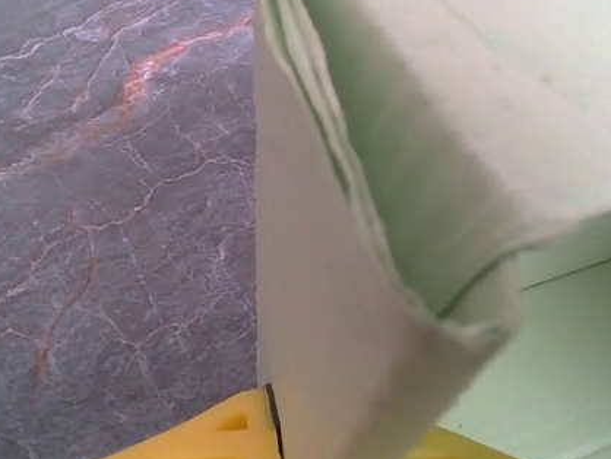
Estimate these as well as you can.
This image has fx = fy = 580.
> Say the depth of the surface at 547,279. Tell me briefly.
The surface at 547,279 is at a depth of 0.149 m.
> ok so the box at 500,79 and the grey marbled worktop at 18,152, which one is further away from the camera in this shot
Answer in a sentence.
Looking at the box at 500,79 and the grey marbled worktop at 18,152, the one further back is the grey marbled worktop.
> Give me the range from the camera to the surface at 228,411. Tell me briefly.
The surface at 228,411 sits 0.084 m from the camera.
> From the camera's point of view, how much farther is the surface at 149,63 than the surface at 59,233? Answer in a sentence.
Relative to the camera, the surface at 149,63 is deeper than the surface at 59,233 by 0.035 m.
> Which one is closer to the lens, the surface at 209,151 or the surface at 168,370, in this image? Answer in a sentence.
Between the surface at 209,151 and the surface at 168,370, the lens is nearest to the surface at 168,370.
